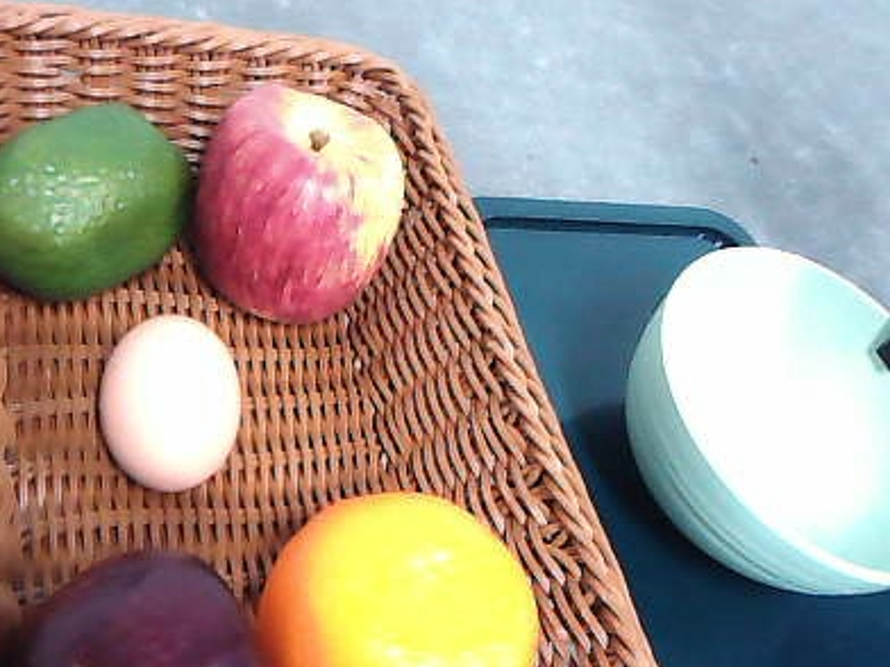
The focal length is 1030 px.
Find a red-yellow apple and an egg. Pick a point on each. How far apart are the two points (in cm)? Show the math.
Red-yellow apple: pixel (300, 191), depth ≈ 32.9 cm
Egg: pixel (169, 384), depth ≈ 31.1 cm
Difference in the image plane ≈ 7.5 cm
Depth difference = 32.9 - 31.1 = 1.8 cm
Straight-line distance = √(difference in the image plane² + depth difference²) = √(7.5² + 1.8²) = 7.7 cm
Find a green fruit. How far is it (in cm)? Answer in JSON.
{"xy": [78, 203], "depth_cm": 32.3}
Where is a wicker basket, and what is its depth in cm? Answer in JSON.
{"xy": [412, 391], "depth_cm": 36.5}
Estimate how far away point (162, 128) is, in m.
0.387
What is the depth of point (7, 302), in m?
0.353
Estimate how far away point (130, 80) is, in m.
0.374
